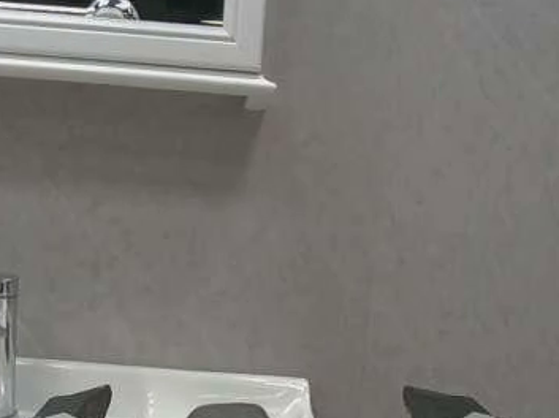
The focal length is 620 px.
How far is point (x=130, y=220) from where the picture was taken? [cm] Digits only.
Answer: 84.1
How far into the scene is point (x=372, y=235), counting from the camera? [cm] Digits only.
Answer: 88.1
Estimate the distance between the camera and point (x=391, y=168). [cm] Digits only.
Answer: 88.5
Using depth, how far is point (x=372, y=235) from point (x=130, y=220)? [cm] Digits only.
Answer: 33.8
Please report the distance between the lens and point (x=160, y=380). [cm] Digits only.
Answer: 81.8
Q: distance between point (x=445, y=281) and point (x=442, y=174)? [cm] Digits only.
Answer: 15.0
how far apart point (x=236, y=364) and point (x=160, y=380)
[cm] Digits only.
Answer: 10.9
